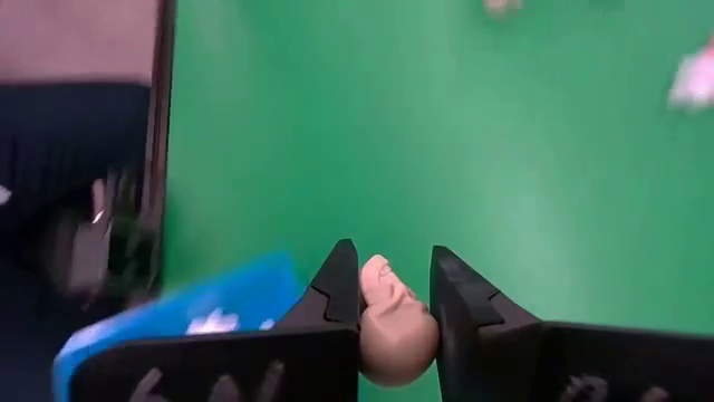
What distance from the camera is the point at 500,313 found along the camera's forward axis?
0.213 ft

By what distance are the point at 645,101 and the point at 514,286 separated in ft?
0.565

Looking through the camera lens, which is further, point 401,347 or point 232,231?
point 232,231

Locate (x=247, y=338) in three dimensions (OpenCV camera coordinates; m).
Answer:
(-0.011, 0.014, 0.036)

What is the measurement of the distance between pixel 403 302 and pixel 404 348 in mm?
12

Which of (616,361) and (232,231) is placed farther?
(232,231)

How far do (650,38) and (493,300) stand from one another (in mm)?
316

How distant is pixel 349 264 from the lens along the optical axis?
9.0cm

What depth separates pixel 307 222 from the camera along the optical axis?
0.919 feet

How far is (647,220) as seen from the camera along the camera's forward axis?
0.248 meters

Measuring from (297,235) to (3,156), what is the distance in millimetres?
540

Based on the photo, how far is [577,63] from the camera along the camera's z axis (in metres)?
0.277

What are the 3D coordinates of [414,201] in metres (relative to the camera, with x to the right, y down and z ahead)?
(0.042, -0.001, 0.272)

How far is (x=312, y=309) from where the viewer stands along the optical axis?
6.7cm

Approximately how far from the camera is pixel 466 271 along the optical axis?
8.4 centimetres

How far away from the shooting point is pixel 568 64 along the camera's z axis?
277 mm

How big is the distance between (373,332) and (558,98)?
0.271 meters

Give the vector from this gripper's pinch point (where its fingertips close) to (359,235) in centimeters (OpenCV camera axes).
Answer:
(-0.9, 0.6, 16.3)

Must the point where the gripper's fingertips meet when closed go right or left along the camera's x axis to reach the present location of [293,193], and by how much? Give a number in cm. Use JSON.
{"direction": "left", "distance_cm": 6.2}

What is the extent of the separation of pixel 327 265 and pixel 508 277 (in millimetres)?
200

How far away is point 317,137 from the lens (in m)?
0.298

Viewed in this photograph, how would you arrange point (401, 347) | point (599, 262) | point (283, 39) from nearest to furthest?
point (401, 347)
point (599, 262)
point (283, 39)

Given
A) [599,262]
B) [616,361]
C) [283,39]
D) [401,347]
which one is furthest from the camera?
[283,39]

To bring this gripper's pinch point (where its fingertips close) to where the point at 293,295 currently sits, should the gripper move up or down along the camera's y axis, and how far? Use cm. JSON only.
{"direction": "down", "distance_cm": 4.9}

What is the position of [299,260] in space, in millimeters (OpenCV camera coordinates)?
(-45, 44, 274)

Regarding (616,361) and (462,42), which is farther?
(462,42)

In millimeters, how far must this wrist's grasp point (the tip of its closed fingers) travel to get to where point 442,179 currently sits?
175
